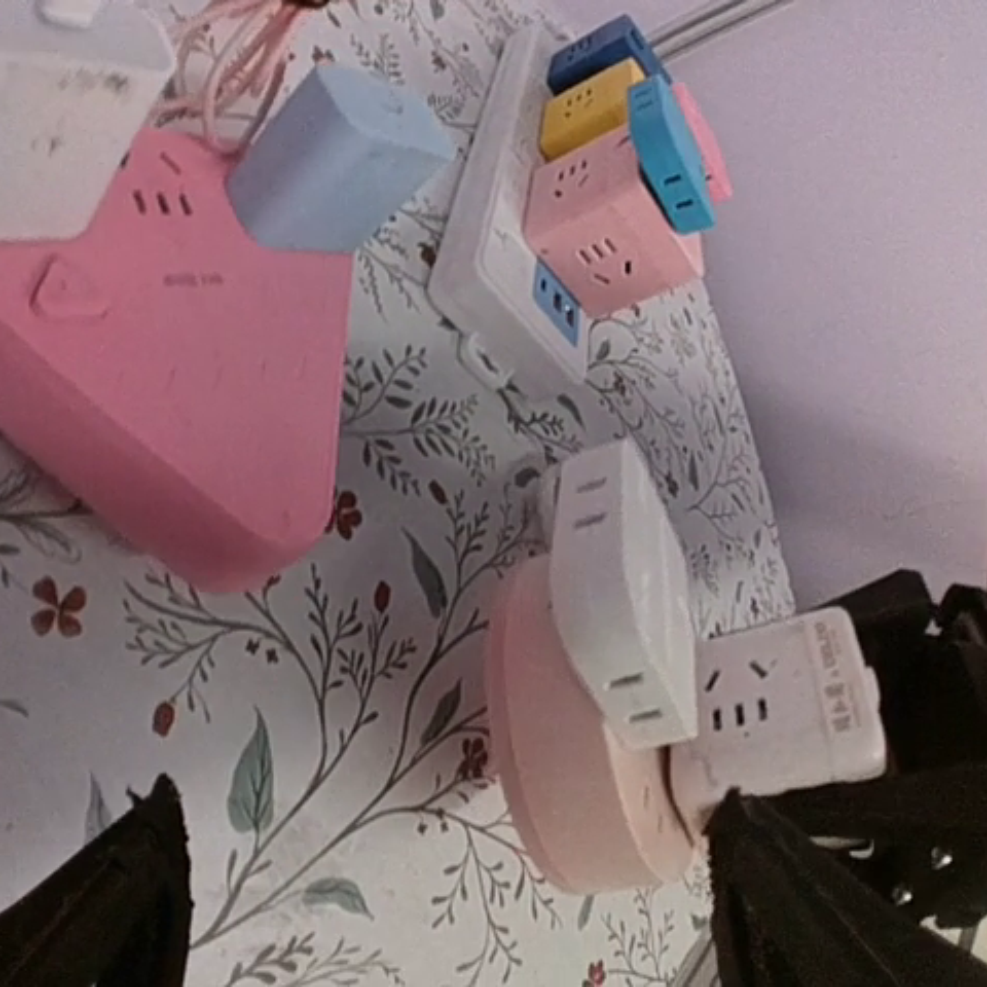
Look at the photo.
**Compared with the white plug at (35,93), which side is the socket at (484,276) on in the image, left or right?**
right

**In this view, is the light blue plug at (352,144) located to the right of the fingertips? Reply YES or NO.**
NO

**Retreating from the socket: gripper down or up in the image?**
down

**Is the light blue plug at (352,144) at a smaller or larger distance from the camera than the socket? Say closer or farther.**
closer

**If the light blue plug at (352,144) is the reference, is the white plug at (35,93) closer to the camera or farther away?**
closer

